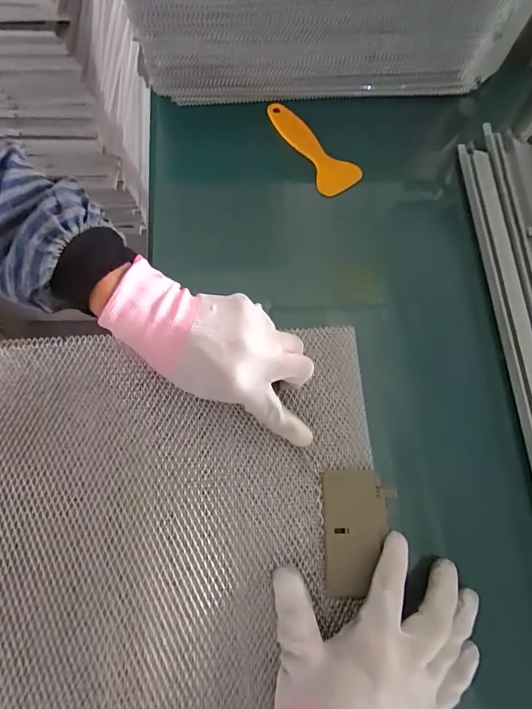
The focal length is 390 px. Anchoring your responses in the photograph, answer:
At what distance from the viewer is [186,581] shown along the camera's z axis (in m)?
0.28

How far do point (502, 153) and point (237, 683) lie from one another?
52.6cm

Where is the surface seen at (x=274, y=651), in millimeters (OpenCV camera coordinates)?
(6, 204, 268)

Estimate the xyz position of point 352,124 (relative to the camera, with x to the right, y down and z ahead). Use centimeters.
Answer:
(10.3, -27.3, 46.3)

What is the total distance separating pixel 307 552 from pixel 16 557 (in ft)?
0.69

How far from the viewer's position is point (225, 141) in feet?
1.52

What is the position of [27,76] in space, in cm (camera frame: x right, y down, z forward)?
(-28.9, -33.8, 47.4)

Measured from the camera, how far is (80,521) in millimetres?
289

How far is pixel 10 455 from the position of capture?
305 mm

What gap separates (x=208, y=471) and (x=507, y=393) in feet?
1.58

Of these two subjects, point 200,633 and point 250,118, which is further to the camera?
point 250,118

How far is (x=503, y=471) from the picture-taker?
0.57 meters

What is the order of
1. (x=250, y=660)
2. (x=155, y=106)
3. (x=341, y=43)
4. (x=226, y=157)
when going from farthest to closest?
1. (x=226, y=157)
2. (x=155, y=106)
3. (x=341, y=43)
4. (x=250, y=660)

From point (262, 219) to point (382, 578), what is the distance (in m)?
0.48

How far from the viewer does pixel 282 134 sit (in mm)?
407

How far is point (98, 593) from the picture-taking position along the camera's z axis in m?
0.27

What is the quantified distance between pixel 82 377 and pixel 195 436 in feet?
0.35

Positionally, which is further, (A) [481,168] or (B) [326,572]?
(A) [481,168]

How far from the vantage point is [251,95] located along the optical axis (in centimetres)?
41.3

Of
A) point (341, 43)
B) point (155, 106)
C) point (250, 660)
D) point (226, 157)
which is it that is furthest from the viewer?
point (226, 157)

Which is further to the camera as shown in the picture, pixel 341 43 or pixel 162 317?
pixel 341 43

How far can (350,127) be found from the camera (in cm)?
46.6

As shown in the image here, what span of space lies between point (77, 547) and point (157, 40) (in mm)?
429
